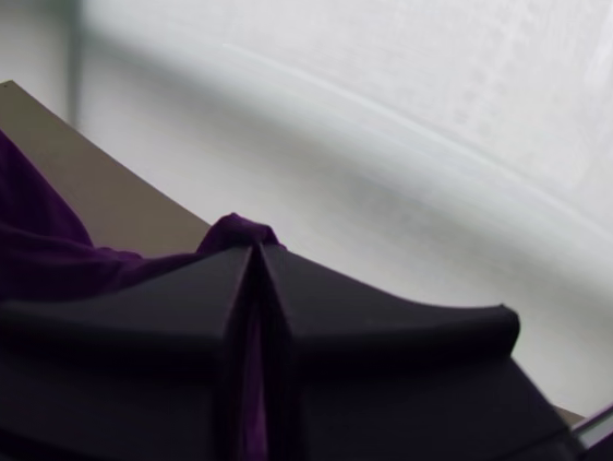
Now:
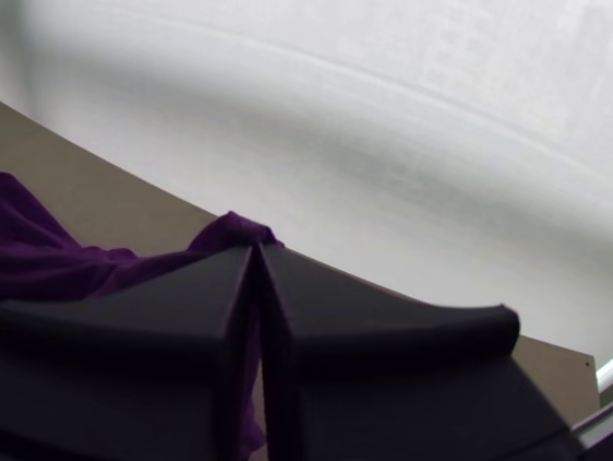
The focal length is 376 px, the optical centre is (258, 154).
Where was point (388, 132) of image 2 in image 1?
[409, 167]
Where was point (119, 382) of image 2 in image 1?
on the gripper
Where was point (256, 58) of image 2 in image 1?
[287, 80]
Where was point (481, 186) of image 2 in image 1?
[494, 228]
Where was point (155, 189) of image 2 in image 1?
[171, 198]
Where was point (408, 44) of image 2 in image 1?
[438, 82]
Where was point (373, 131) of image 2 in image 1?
[394, 164]
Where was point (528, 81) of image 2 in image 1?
[551, 129]
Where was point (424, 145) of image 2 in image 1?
[443, 183]
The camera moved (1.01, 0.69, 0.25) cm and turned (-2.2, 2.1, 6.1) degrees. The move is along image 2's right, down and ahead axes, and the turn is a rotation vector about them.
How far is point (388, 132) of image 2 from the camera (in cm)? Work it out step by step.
Match in image 1: (409, 167)
Lens distortion: too large to triangulate
Depth by eye ≈ 42.1 cm
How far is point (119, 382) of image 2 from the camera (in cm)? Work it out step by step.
Match in image 1: it moves with the camera, so can't triangulate
Depth by eye ≈ 3.5 cm
